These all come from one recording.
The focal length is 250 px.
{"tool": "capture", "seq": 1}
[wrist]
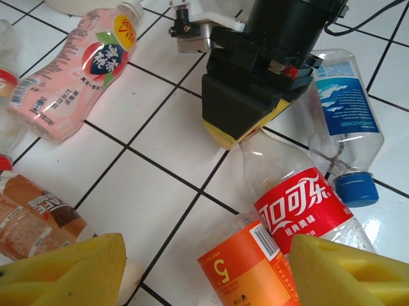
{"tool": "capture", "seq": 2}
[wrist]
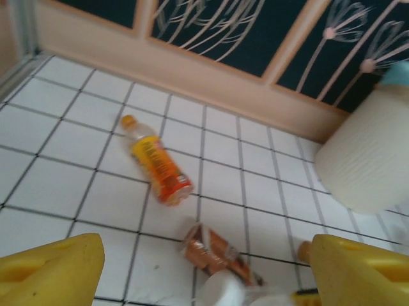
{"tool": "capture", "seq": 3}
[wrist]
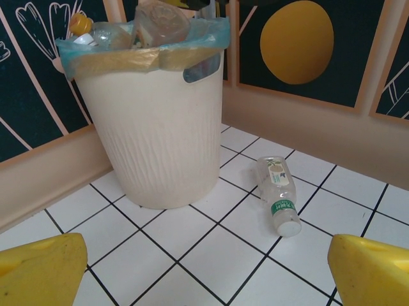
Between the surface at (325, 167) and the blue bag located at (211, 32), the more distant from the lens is the surface at (325, 167).
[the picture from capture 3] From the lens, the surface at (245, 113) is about 765 millimeters away.
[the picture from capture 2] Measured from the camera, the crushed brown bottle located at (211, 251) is 370 millimeters away.
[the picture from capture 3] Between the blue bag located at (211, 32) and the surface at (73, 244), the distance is 333 millimeters.
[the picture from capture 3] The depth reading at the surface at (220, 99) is 438 millimeters.
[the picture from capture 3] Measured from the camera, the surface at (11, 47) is 423 millimeters away.
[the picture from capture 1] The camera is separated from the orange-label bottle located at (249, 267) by 166 millimeters.
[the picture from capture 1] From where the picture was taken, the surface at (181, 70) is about 328 millimeters away.
